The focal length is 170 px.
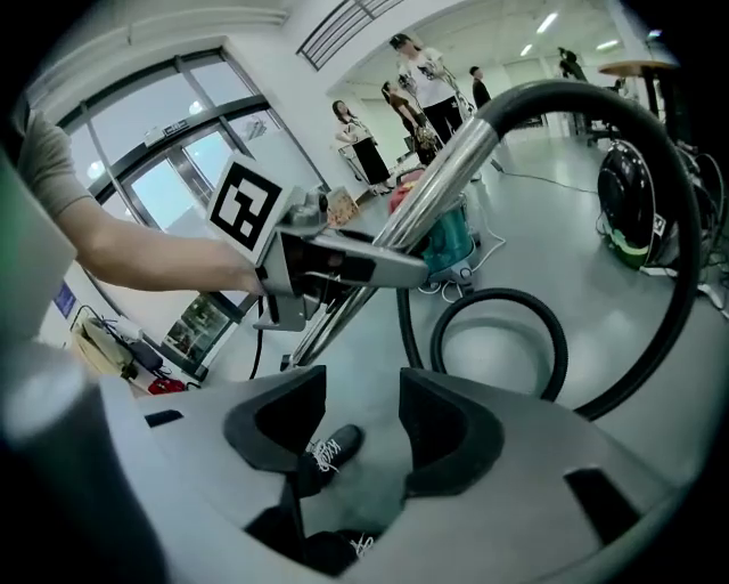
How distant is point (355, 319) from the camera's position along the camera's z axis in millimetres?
890

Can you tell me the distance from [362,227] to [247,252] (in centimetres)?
202.2

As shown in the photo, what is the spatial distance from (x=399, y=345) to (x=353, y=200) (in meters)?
2.706

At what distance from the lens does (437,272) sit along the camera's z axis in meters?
0.671

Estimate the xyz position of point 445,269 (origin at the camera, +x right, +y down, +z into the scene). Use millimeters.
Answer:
(341, -65, 649)

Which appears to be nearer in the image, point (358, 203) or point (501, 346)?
point (501, 346)

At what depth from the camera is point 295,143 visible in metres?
2.404

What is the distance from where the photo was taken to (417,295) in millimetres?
777

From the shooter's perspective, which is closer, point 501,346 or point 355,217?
point 501,346

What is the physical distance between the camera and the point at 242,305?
2.063m

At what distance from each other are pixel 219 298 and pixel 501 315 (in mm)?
2656

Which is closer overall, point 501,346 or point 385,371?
point 501,346

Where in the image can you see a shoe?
(328, 449)

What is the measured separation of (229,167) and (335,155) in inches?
135.51

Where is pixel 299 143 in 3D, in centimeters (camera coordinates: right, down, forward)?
(-107.0, -247.6, 240.0)

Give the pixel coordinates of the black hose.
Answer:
(570, 90)

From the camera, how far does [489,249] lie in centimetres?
71.9

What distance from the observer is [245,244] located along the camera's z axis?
4.40 inches

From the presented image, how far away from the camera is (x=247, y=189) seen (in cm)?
10.2
